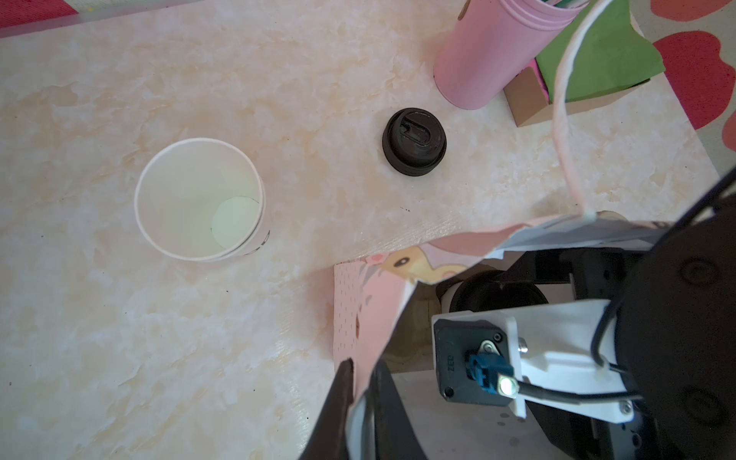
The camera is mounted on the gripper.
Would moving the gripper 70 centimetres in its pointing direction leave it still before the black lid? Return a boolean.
False
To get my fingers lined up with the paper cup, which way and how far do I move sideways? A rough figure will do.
Left 17 centimetres.
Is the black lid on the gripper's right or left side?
Right.
